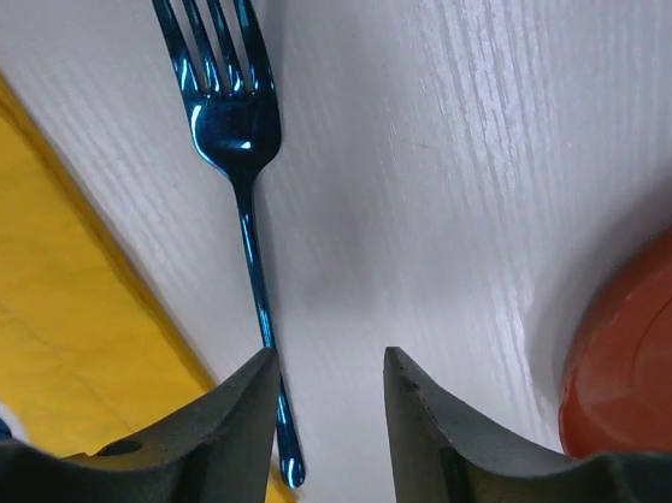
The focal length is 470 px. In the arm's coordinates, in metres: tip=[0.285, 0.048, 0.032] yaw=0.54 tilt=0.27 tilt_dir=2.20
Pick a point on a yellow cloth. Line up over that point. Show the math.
Yellow cloth: at (62, 330)
Spot straight below the gripper: (332, 322)
Gap right in the picture ≈ -0.093 m
Gap up in the picture ≈ -0.004 m
Picture right, in the arm's axes = (cos(yaw), sin(yaw)) = (cos(0.54), sin(0.54)) = (0.858, 0.514)
Picture up, in the arm's axes = (-sin(yaw), cos(yaw)) = (-0.514, 0.858)
Move = gap right * picture right + gap up * picture up = -0.093 * (0.858, 0.514) + (-0.004) * (-0.514, 0.858) = (-0.078, -0.051) m
Target = tip + move = (0.285, 0.048) + (-0.078, -0.051) = (0.207, -0.003) m
Length of the move = sqrt((-0.078)^2 + (-0.051)^2) = 0.093 m
Already lined up (within 0.02 m)? 0.093 >= 0.02, so no
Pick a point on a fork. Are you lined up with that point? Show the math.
Fork: at (234, 117)
Spot straight below the gripper: (332, 322)
Gap right in the picture ≈ -0.025 m
Gap up in the picture ≈ 0.070 m
Picture right, in the arm's axes = (cos(yaw), sin(yaw)) = (cos(0.54), sin(0.54)) = (0.858, 0.514)
Picture up, in the arm's axes = (-sin(yaw), cos(yaw)) = (-0.514, 0.858)
Move = gap right * picture right + gap up * picture up = -0.025 * (0.858, 0.514) + 0.070 * (-0.514, 0.858) = (-0.057, 0.047) m
Target = tip + move = (0.285, 0.048) + (-0.057, 0.047) = (0.228, 0.095) m
Length of the move = sqrt((-0.057)^2 + 0.047^2) = 0.074 m
Lined up (within 0.02 m)? 0.074 >= 0.02, so no
